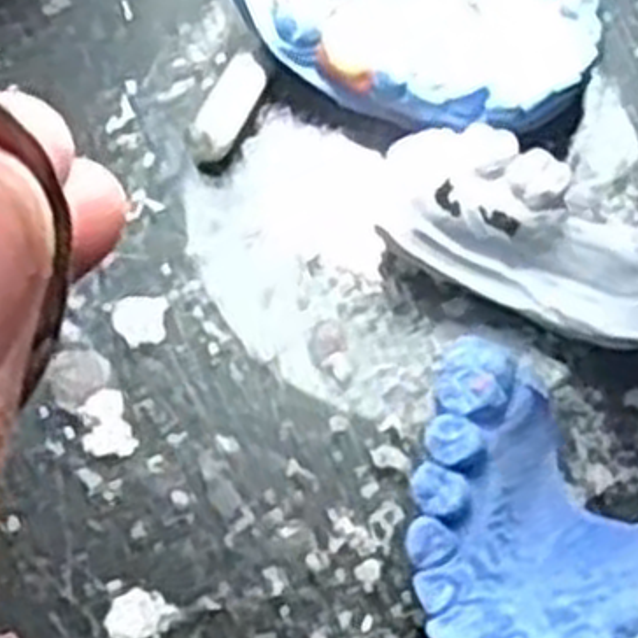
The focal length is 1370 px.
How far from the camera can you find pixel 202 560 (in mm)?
247

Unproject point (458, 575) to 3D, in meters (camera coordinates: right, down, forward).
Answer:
(0.023, 0.042, 0.228)

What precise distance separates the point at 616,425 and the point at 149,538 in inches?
3.39

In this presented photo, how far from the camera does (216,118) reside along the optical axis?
0.863 feet

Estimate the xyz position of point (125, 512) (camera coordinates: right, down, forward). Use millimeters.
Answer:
(-34, 34, 250)

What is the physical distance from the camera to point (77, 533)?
250mm

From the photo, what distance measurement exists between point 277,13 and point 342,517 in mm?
92

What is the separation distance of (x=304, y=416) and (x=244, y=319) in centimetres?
2.2

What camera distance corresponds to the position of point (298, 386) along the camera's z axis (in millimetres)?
254

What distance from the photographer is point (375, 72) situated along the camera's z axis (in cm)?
24.6

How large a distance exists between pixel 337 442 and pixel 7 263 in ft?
0.49

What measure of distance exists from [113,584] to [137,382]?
3.6 cm

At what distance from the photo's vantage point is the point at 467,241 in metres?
0.24

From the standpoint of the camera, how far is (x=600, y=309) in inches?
9.39

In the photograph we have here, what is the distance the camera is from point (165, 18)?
10.84 inches

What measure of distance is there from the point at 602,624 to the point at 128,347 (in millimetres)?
99

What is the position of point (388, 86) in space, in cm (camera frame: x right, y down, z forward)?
(1.2, -4.2, 24.6)

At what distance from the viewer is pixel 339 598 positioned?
0.24 meters
